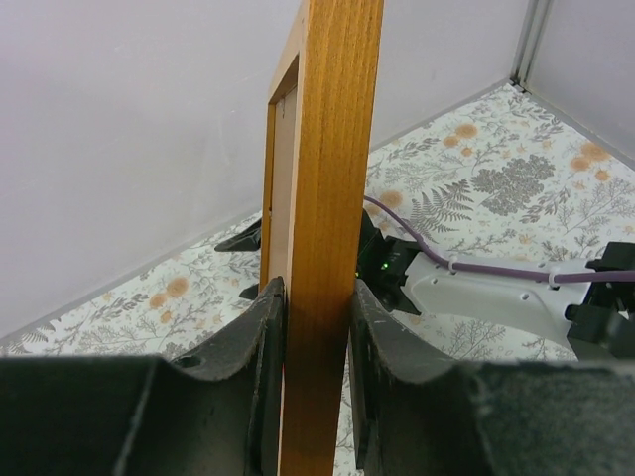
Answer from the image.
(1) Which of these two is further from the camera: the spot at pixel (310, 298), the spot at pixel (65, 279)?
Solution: The spot at pixel (65, 279).
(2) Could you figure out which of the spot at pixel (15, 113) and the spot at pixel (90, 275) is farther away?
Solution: The spot at pixel (90, 275).
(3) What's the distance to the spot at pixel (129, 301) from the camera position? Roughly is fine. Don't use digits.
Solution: Sixty-eight centimetres.
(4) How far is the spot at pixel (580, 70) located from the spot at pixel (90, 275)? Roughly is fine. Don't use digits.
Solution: Ninety-six centimetres.
